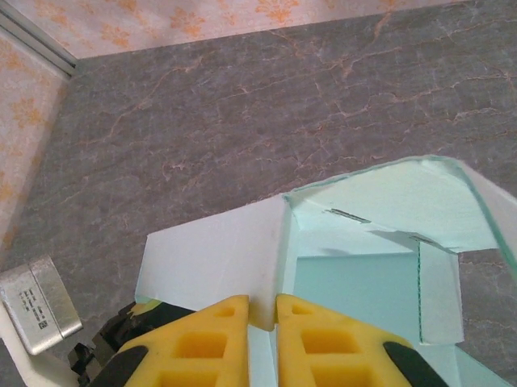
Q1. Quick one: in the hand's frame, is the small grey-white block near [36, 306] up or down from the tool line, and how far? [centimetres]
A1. down by 4.2

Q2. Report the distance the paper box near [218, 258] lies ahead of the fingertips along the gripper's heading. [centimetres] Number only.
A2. 2.6

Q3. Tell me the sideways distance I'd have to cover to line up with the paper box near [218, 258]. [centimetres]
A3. left by 1.6

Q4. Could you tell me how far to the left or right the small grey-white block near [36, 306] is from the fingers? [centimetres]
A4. left by 10.7

